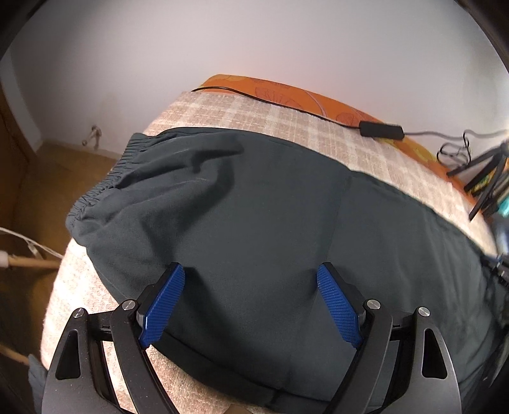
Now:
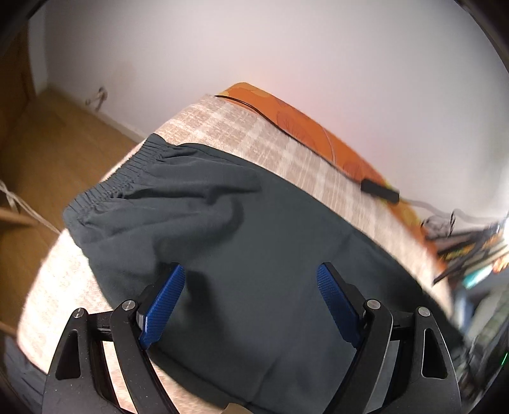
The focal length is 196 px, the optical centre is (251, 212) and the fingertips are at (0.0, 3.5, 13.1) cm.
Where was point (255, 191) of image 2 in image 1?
[239, 152]
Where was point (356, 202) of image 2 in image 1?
[358, 146]
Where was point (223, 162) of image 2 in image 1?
[202, 134]
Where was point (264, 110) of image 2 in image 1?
[240, 89]
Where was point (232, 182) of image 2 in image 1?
[212, 148]
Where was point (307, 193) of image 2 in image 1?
[300, 145]
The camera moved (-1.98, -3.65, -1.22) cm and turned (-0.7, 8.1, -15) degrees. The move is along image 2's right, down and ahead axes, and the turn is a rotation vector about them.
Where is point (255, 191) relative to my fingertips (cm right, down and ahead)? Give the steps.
Same point in image 1: (239, 152)
Lens distortion: small
Without the rotation = (239, 152) rotated by (0.7, -8.1, 15) degrees = (228, 144)
Parallax in y = 144 − 191 = -47 px
Pixels from centre = 144 − 212 = -68 px
Depth = (focal length × move down − pixels from centre × move ahead) ÷ parallax = (196 × (-3.65) − (-68) × (-1.22)) ÷ (-47) = (-715.4 − 82.96) ÷ (-47) = -798.36 ÷ (-47) = 17.0 cm
Right of the camera = (x − centre x) × depth ÷ focal length = (255 − 251) × 17.0 ÷ 196 = 0.3 cm
Down from the camera = (y − centre y) × depth ÷ focal length = (191 − 212) × 17.0 ÷ 196 = -1.8 cm
Offset = (right, down, depth) − fingertips = (0.3, -1.8, 17.0) − (0.0, 3.5, 13.1) = (0.3, -5.3, 3.9) cm
Would closing now pinch that exact spot? no
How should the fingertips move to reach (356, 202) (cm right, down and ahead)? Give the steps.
Same point in image 1: (358, 146)
Lens distortion: too large to triangulate
Depth ≈ 22.8 cm
Right of the camera ≈ 13.6 cm
Down from the camera ≈ -1.4 cm
Offset = (right, down, depth) − fingertips = (13.6, -1.4, 22.8) − (0.0, 3.5, 13.1) = (13.6, -4.9, 9.7) cm
Would closing now pinch that exact spot? no
